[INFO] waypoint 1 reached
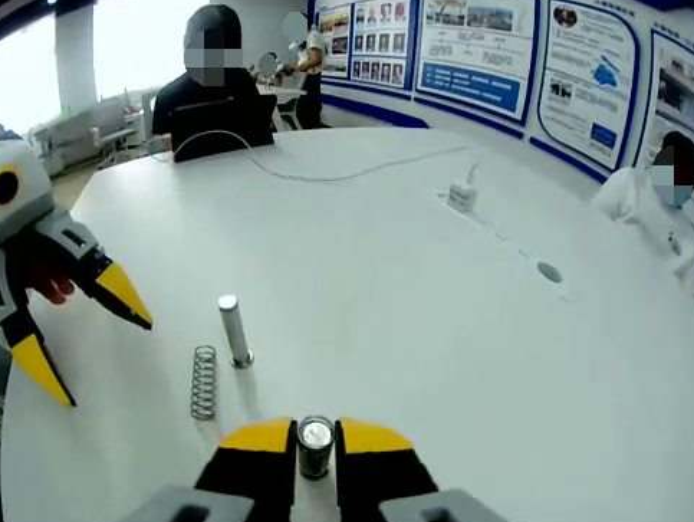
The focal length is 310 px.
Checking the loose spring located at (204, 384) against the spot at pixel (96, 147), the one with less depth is the loose spring located at (204, 384).
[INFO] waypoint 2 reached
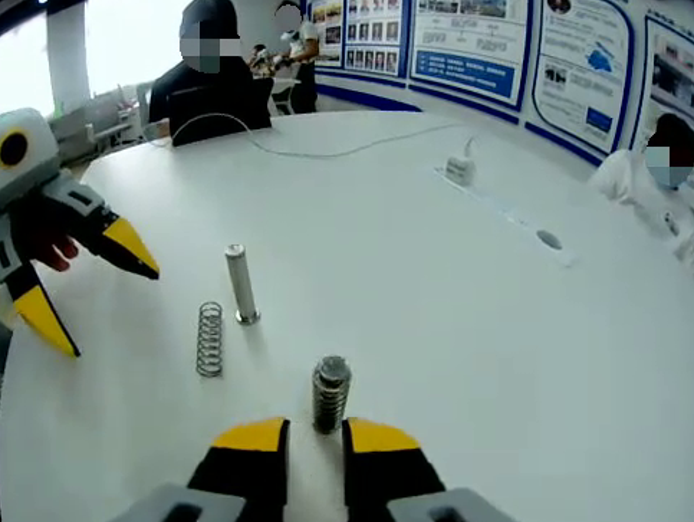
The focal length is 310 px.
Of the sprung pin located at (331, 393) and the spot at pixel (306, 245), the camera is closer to the sprung pin located at (331, 393).
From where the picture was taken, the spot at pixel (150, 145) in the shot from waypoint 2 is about 56.0 cm away.
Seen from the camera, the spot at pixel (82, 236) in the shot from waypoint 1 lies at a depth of 15.0 cm.
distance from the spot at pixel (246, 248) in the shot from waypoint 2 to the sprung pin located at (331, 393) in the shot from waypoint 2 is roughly 18.4 cm
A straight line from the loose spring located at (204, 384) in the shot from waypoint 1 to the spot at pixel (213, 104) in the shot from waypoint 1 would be 54.4 cm long.
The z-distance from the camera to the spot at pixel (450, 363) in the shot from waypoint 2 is 18.5 cm.
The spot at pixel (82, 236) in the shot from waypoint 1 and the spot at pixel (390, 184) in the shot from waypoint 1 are 43.5 cm apart.
